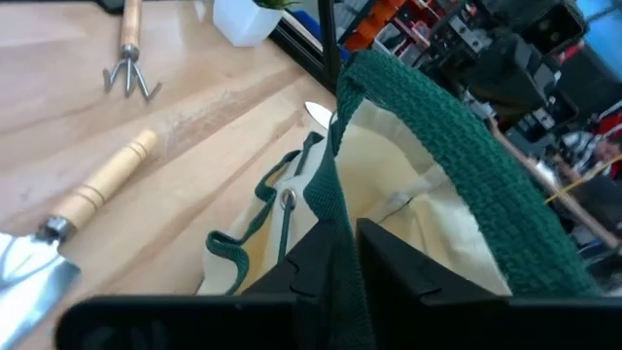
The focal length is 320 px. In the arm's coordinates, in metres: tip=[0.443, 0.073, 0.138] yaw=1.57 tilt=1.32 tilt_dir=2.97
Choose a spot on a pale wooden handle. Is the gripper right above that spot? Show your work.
Pale wooden handle: pixel (76, 209)
Going straight down, the gripper lands: below the image
Error right in the image ≈ -0.097 m
Error up in the image ≈ 0.055 m
Image right, in the arm's axes = (cos(yaw), sin(yaw)) = (cos(1.57), sin(1.57)) = (0.001, 1.000)
Image up, in the arm's axes = (-sin(yaw), cos(yaw)) = (-1.000, 0.001)
Move = error right × image right + error up × image up = -0.097 × (0.001, 1.000) + 0.055 × (-1.000, 0.001) = (-0.055, -0.097) m
Goal = tip + move = (0.443, 0.073) + (-0.055, -0.097) = (0.388, -0.024) m
Distance to move = √((-0.055)² + (-0.097)²) = 0.112 m
Lined up (within 0.02 m)? 0.112 ≥ 0.02, so no
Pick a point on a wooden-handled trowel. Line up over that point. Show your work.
Wooden-handled trowel: pixel (40, 273)
Going straight down, the gripper lands: below the image
Error right in the image ≈ -0.094 m
Error up in the image ≈ 0.022 m
Image right, in the arm's axes = (cos(yaw), sin(yaw)) = (cos(1.57), sin(1.57)) = (0.001, 1.000)
Image up, in the arm's axes = (-sin(yaw), cos(yaw)) = (-1.000, 0.001)
Move = error right × image right + error up × image up = -0.094 × (0.001, 1.000) + 0.022 × (-1.000, 0.001) = (-0.022, -0.094) m
Goal = tip + move = (0.443, 0.073) + (-0.022, -0.094) = (0.421, -0.021) m
Distance to move = √((-0.022)² + (-0.094)²) = 0.097 m
Lined up before moving (within 0.02 m)? 0.097 ≥ 0.02, so no
